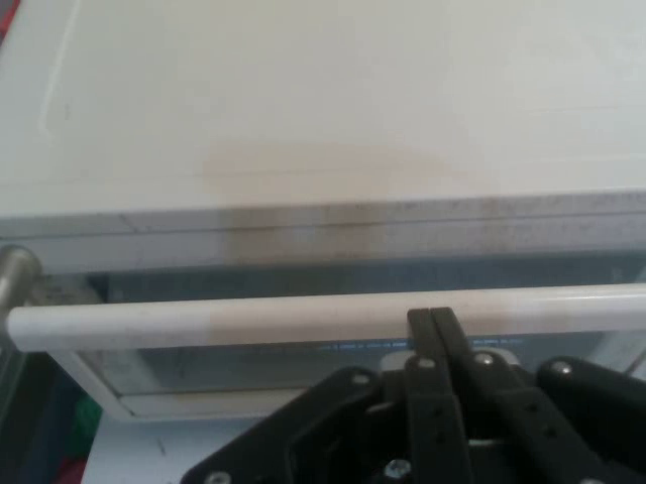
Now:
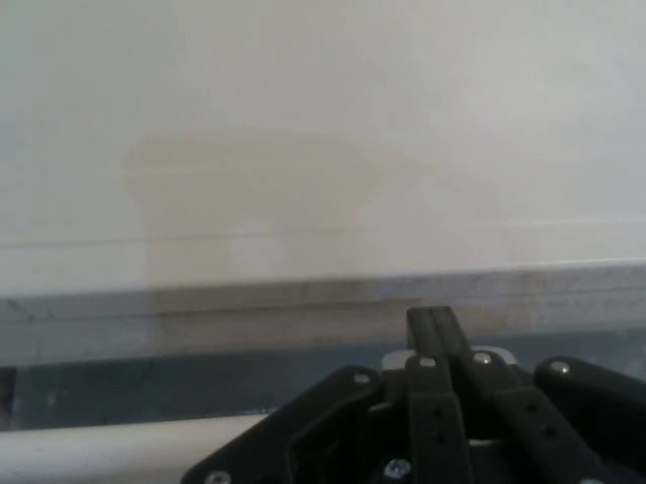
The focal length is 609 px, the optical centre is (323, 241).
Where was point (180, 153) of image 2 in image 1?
[238, 116]
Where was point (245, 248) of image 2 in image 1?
[284, 182]
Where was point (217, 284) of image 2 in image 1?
[264, 206]
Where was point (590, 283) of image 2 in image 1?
[546, 209]
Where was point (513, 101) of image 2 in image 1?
[496, 73]
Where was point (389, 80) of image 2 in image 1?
[398, 59]
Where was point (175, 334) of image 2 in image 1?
[234, 246]
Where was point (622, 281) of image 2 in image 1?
[571, 208]
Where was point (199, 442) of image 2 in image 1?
[251, 311]
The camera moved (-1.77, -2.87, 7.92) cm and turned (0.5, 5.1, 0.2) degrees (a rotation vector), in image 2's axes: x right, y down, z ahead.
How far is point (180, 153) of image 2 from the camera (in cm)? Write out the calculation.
Same point in image 1: (238, 116)
Lens distortion: small
Corrected for the turn = (238, 116) rotated by (-0.5, -5.1, -0.2) degrees = (182, 120)
Parallax in y = 120 - 153 = -33 px
Pixels from centre = 120 - 241 = -121 px
Depth = (focal length * move down - pixels from centre * move ahead) / parallax = (609 * (-2.87) - (-121) * 7.92) / (-33) = (-1747.83 - (-958.32)) / (-33) = -789.51 / (-33) = 23.9 cm
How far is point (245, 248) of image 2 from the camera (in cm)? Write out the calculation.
Same point in image 1: (284, 182)
Lens distortion: small
Corrected for the turn = (284, 182) rotated by (-0.5, -5.1, -0.2) degrees = (229, 187)
Parallax in y = 187 - 248 = -61 px
Pixels from centre = 187 - 241 = -54 px
Depth = (focal length * move down - pixels from centre * move ahead) / parallax = (609 * (-2.87) - (-54) * 7.92) / (-61) = (-1747.83 - (-427.68)) / (-61) = -1320.15 / (-61) = 21.6 cm
